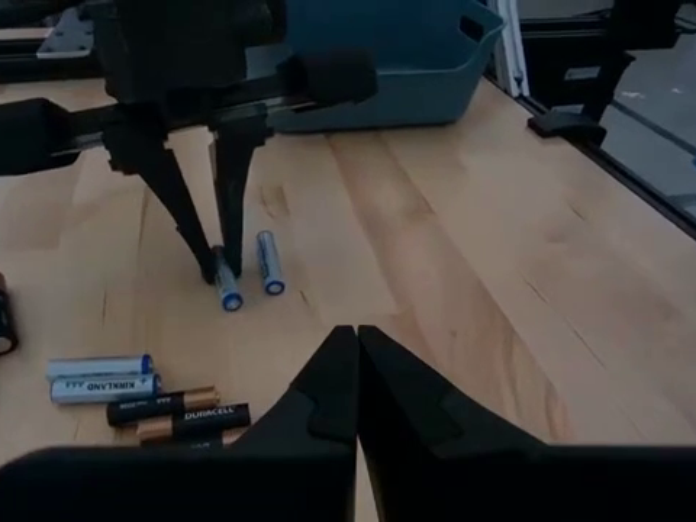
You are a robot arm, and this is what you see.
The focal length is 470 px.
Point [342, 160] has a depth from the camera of 354 mm.
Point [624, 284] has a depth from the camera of 270 mm.
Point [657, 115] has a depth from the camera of 2542 mm.
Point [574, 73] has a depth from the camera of 579 mm.
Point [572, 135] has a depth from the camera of 407 mm.
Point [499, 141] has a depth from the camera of 392 mm.
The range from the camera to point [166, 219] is 285 mm.
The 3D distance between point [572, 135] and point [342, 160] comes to 199 mm.
